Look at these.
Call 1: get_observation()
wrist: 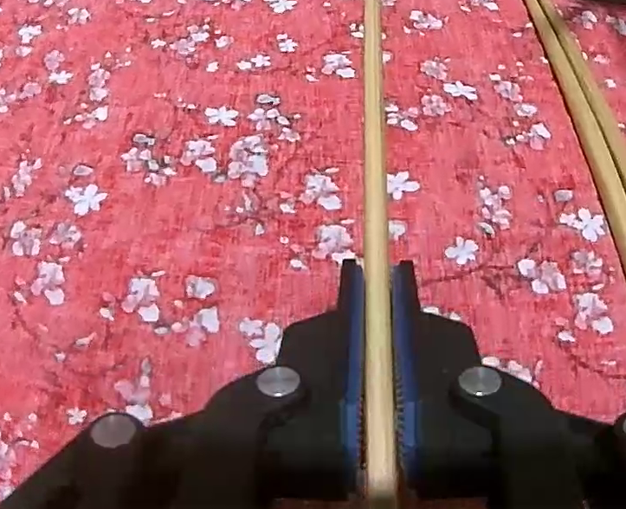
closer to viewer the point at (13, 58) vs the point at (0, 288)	point at (0, 288)
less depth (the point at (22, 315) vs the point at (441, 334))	point at (441, 334)
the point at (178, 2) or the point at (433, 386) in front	point at (433, 386)
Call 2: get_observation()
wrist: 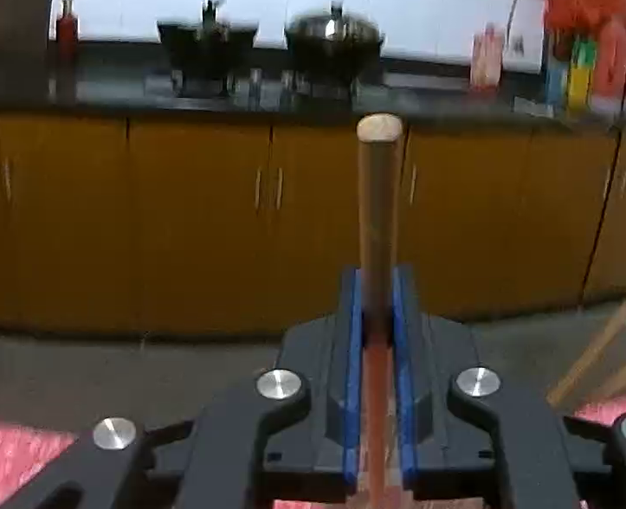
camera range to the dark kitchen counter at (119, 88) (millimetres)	1367
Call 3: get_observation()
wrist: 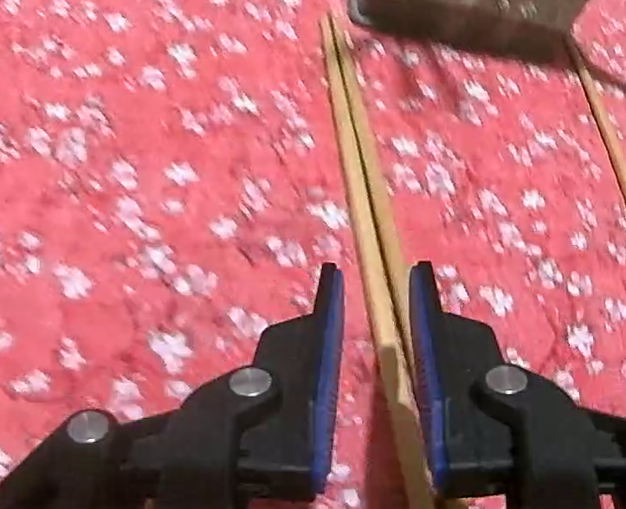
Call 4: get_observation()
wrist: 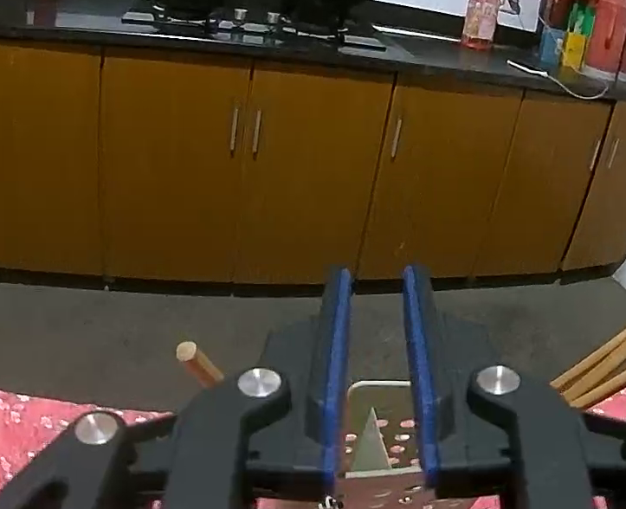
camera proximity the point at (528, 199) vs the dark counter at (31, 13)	dark counter at (31, 13)
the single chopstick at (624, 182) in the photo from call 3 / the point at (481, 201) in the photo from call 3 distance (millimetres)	91
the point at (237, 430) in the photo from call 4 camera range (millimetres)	72
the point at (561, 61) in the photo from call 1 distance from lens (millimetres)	168
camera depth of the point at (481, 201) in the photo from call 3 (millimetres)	213
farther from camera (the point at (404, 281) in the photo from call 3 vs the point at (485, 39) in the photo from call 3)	point at (485, 39) in the photo from call 3
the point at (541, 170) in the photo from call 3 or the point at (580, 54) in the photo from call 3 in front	point at (541, 170) in the photo from call 3
